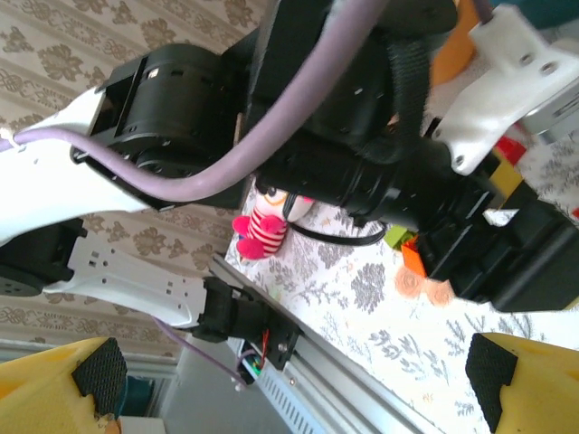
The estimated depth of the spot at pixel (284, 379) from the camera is fifty-one centimetres.
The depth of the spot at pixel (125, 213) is seventy-six centimetres.
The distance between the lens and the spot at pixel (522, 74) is seventeen centimetres.
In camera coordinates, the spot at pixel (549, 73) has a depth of sixteen centimetres.
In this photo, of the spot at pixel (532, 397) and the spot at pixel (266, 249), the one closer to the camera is the spot at pixel (532, 397).
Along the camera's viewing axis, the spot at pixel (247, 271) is seventy-one centimetres out.
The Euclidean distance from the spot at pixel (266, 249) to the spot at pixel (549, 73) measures forty-eight centimetres.
